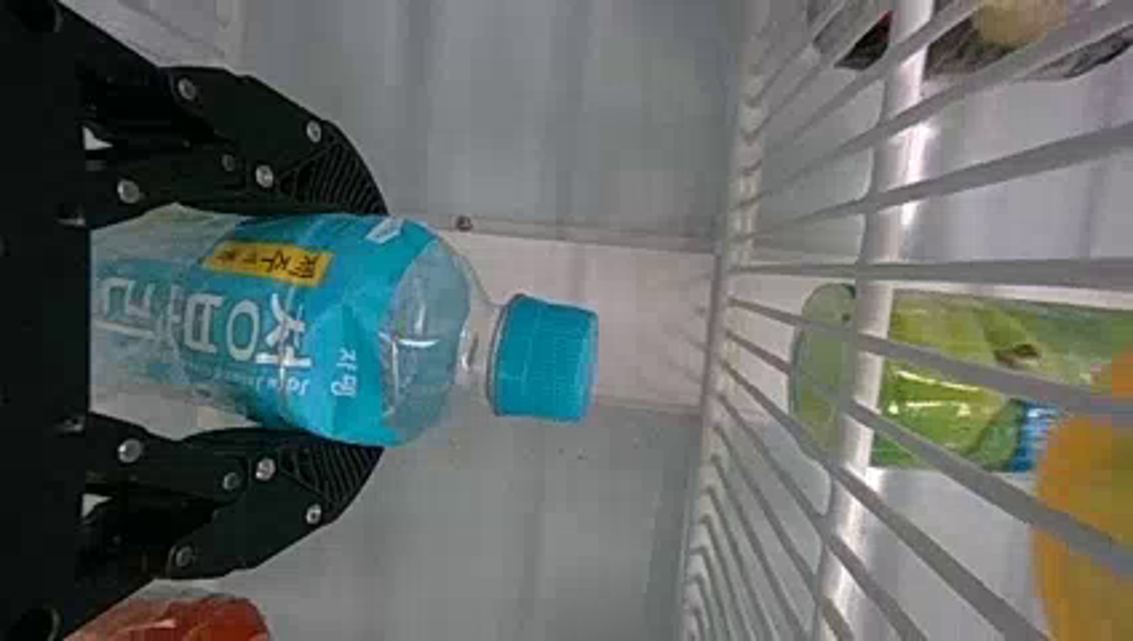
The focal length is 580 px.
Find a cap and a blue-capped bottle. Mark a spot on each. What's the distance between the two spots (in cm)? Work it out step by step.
Cap: pixel (549, 332), depth ~ 15.2 cm
Blue-capped bottle: pixel (316, 321), depth ~ 13.2 cm
Offset across the image ~ 5.2 cm
Depth offset = 15.2 - 13.2 = 2.0 cm
Straight-line distance = sqrt(offset across the image**2 + depth offset**2) = sqrt(5.2**2 + 2.0**2) = 5.6 cm
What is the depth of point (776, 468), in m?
0.20
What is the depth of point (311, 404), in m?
0.14
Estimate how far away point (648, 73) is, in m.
0.32
